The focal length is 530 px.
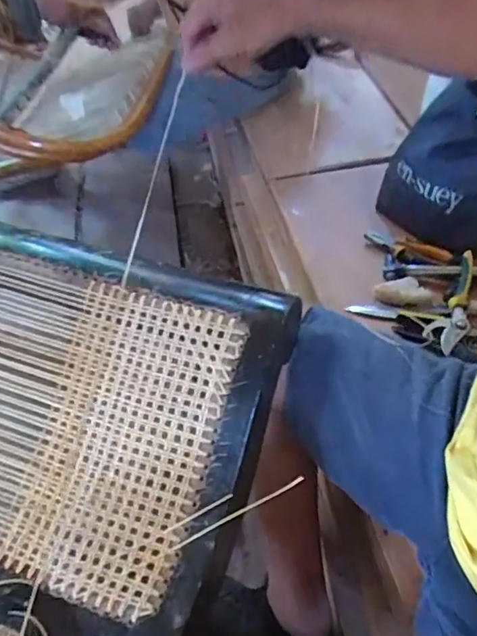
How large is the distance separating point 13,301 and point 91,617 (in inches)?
13.25

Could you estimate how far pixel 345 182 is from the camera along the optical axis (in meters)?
0.991

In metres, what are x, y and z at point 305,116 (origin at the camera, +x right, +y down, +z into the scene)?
(0.158, -0.473, 1.266)

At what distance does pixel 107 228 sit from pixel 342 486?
1202mm

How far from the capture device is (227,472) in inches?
20.56

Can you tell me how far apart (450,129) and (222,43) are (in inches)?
15.62

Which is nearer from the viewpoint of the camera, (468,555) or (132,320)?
(468,555)

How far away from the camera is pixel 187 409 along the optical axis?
1.760 feet

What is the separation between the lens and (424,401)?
528 mm

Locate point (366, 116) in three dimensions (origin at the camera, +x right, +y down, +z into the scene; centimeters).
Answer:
(27.8, -43.6, 115.9)

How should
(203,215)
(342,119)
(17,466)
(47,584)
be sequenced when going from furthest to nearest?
1. (203,215)
2. (342,119)
3. (17,466)
4. (47,584)

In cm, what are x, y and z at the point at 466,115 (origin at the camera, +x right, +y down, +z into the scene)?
(33.4, -29.5, 77.6)

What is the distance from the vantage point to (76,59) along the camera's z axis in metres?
1.322

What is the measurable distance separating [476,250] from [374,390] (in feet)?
1.323

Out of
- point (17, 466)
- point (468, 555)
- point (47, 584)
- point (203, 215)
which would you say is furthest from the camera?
point (203, 215)

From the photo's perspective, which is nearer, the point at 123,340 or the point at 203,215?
the point at 123,340

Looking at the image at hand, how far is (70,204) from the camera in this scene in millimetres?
1487

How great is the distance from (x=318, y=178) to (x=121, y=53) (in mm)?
719

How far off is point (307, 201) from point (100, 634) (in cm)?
74.4

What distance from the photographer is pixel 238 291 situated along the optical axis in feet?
1.972

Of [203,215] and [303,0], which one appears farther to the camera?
[203,215]

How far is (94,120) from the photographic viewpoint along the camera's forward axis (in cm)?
111.9

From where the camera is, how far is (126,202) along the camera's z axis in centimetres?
165.8
